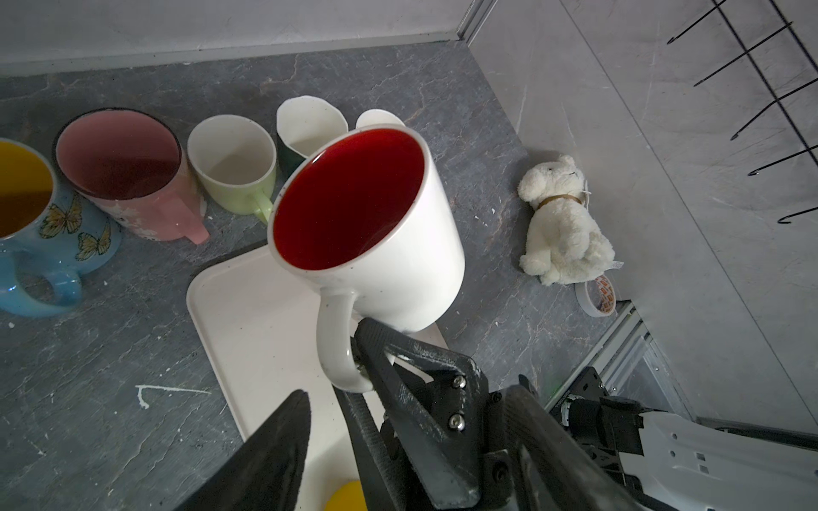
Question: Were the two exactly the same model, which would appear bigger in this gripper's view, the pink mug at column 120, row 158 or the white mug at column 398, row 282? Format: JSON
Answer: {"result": "the white mug"}

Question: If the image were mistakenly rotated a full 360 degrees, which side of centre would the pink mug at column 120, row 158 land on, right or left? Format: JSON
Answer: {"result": "left"}

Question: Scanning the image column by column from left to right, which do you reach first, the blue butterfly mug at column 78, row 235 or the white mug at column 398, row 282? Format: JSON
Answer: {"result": "the blue butterfly mug"}

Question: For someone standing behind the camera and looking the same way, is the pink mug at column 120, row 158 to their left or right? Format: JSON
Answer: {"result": "left"}

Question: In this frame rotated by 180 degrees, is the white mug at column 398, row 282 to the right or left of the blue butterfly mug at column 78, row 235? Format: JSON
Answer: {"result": "left"}

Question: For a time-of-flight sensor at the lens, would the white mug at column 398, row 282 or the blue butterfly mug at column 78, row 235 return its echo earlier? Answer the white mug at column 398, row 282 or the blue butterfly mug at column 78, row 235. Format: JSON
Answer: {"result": "the white mug"}

